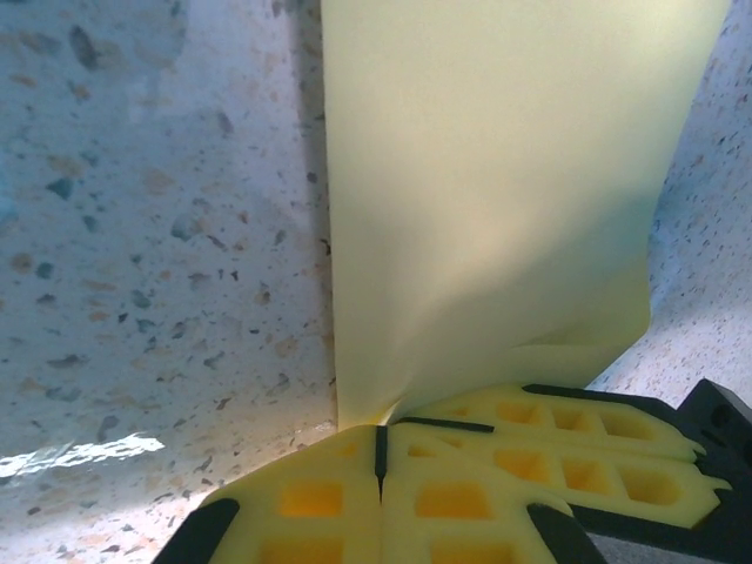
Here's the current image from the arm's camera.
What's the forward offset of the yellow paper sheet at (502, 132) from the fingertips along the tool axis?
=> 0.7 inches
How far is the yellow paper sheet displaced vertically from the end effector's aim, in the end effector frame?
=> Up: 2.3 inches
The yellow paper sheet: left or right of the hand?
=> Right
